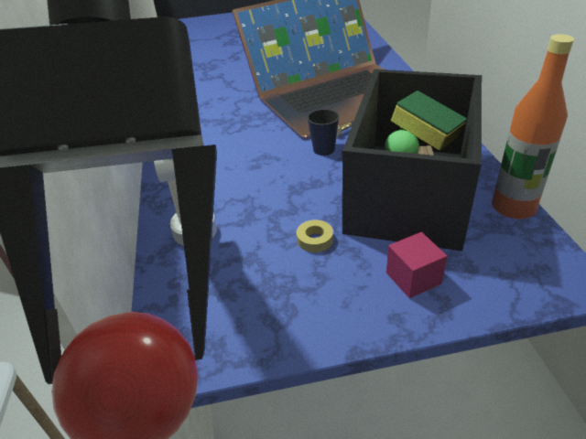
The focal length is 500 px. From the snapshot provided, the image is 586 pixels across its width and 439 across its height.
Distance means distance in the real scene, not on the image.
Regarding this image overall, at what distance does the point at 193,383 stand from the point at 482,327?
0.55 meters

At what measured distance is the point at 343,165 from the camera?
767 millimetres

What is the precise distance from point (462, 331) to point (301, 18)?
92.2 cm

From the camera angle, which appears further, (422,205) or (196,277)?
(422,205)

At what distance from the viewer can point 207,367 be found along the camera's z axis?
2.205 feet

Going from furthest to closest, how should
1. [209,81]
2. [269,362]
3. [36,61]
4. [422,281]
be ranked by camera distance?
1. [209,81]
2. [422,281]
3. [269,362]
4. [36,61]

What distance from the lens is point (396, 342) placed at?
2.243 ft

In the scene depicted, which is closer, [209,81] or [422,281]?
[422,281]

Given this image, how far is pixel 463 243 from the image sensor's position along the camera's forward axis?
0.80 meters

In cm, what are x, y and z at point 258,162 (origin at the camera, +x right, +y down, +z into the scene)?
(-7.3, -12.1, 104.9)

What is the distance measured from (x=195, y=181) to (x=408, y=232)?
1.974 ft

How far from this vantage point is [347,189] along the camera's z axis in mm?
795

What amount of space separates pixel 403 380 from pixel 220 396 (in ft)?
3.54

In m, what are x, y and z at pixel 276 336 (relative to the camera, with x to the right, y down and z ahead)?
(-0.023, 0.166, 0.704)

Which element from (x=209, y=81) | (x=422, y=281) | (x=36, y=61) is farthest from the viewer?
(x=209, y=81)

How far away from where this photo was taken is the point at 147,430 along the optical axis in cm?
23.0

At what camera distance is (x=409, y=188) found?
0.76m

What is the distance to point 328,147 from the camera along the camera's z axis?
1038 mm

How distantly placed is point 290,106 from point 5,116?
39.09 inches

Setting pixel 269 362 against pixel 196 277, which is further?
pixel 269 362

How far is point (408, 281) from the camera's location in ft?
2.37

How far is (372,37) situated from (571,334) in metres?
1.07

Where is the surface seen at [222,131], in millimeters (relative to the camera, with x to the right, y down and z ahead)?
(-166, -206, 1159)
